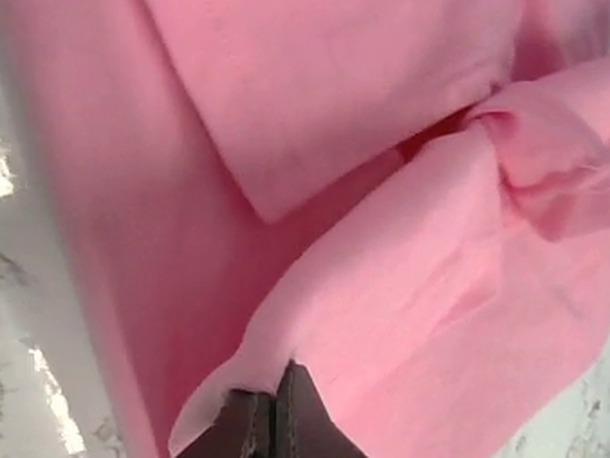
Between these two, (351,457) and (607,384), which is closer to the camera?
(351,457)

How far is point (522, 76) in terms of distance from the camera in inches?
10.06

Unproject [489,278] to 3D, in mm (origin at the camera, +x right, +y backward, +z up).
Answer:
(62, -240, -17)

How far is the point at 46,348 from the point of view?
0.175 metres

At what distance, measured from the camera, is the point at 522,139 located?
22.3cm

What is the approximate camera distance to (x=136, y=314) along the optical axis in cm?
18.3

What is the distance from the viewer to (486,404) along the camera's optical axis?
11.24 inches

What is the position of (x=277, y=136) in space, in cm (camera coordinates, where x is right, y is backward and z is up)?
(-0.8, -19.4, 2.5)

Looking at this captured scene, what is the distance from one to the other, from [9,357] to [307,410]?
0.091 metres

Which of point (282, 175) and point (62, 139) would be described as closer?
point (62, 139)

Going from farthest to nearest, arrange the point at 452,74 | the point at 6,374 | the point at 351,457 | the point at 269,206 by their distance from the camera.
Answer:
the point at 452,74, the point at 269,206, the point at 6,374, the point at 351,457

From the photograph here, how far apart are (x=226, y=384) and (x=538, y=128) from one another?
0.133m

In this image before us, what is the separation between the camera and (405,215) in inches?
7.50

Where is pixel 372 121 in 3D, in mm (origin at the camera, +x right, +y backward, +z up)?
(20, -212, 31)

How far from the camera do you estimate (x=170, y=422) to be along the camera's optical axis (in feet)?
0.649

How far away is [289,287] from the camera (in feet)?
0.531

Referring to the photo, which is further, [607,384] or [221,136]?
[607,384]

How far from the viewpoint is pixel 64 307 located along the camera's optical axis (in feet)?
0.575

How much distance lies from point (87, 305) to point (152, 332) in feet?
0.062

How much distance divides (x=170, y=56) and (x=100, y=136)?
25 millimetres

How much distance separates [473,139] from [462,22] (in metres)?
0.037

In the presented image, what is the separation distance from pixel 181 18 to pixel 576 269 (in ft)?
0.694

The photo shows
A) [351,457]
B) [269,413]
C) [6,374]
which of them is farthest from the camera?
[6,374]
